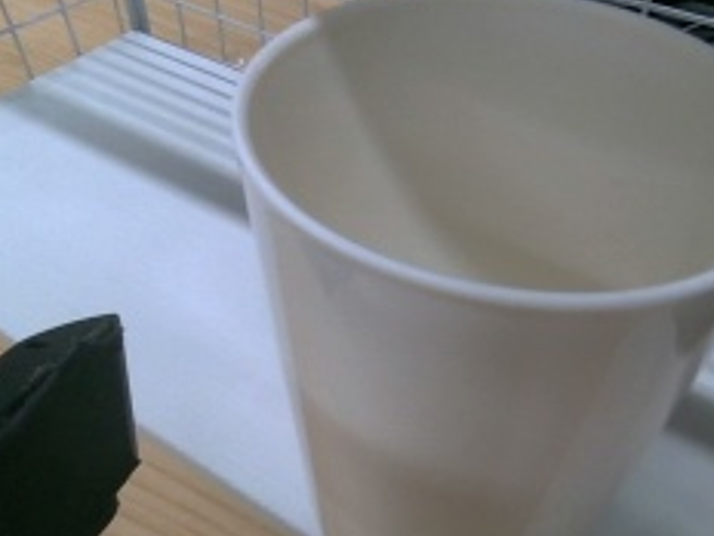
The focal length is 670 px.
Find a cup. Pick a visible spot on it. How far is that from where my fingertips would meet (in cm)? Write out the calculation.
Where the fingertips would meet: pixel (451, 322), depth ≈ 11.2 cm
Cup: pixel (527, 170), depth ≈ 12.3 cm
Forward = object depth − fingertip depth = 12.3 − 11.2 = 1.1 cm
Right of the fingertips ≈ 1.5 cm
Down from the fingertips ≈ -2.7 cm
Straight-line distance = √(forward² + right² + down²) = √(1.1² + 1.5² + (-2.7)²) = 3.3 cm
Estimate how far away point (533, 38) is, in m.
0.110
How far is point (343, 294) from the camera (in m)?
0.075
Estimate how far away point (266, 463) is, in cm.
16.4
